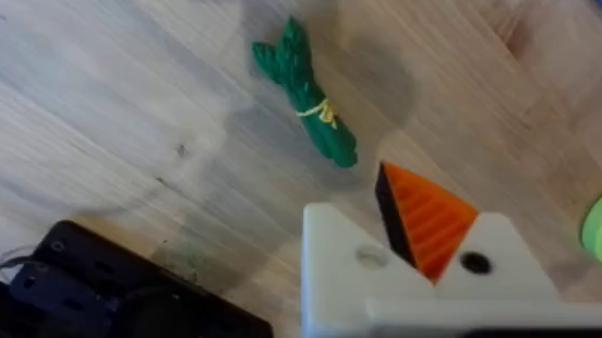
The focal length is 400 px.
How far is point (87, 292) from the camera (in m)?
0.292
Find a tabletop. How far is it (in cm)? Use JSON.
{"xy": [100, 92], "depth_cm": 25.0}
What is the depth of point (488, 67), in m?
0.288
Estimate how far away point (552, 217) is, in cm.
35.9
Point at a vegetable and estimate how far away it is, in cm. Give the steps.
Location: (308, 108)
Endpoints: (276, 40), (357, 159)
Span in pixels = sqrt((357 - 276)**2 + (159 - 40)**2) = 144 px
True span ~ 9.7 cm
Depth = focal length * true span / span in pixels = 400 * 9.7 / 144 = 26.9 cm
